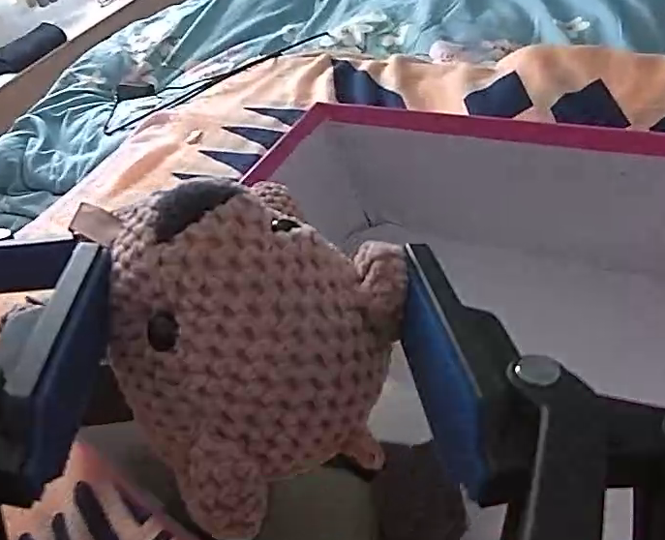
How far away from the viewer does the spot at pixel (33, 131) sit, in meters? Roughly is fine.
0.97

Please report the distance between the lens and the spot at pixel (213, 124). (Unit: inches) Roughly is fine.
23

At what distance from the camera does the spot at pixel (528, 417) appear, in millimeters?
81

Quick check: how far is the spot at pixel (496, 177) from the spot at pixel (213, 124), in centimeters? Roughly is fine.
37

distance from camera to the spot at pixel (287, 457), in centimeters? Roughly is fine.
12

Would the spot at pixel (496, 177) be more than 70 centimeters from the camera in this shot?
No.

